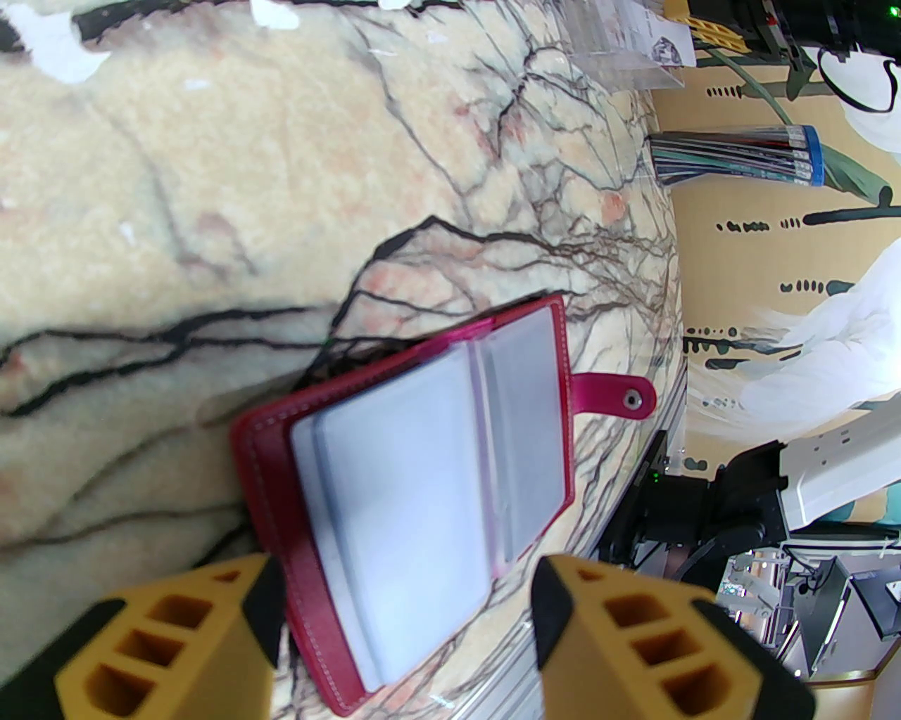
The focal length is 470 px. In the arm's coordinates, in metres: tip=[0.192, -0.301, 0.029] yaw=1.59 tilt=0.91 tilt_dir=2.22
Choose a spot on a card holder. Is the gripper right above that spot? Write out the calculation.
Card holder: pixel (422, 491)
Where the gripper would land: (334, 541)
Gap right in the image: about 0.030 m
Gap up in the image: about 0.006 m
Image right, in the arm's axes = (cos(yaw), sin(yaw)) = (cos(1.59), sin(1.59)) = (-0.019, 1.000)
Image up, in the arm's axes = (-sin(yaw), cos(yaw)) = (-1.000, -0.019)
Move = gap right * image right + gap up * image up = 0.030 * (-0.019, 1.000) + 0.006 * (-1.000, -0.019) = (-0.007, 0.030) m
Goal = tip + move = (0.192, -0.301) + (-0.007, 0.030) = (0.185, -0.271) m
Length of the move = sqrt((-0.007)^2 + 0.030^2) = 0.031 m
Lined up (within 0.02 m)? 0.031 >= 0.02, so no
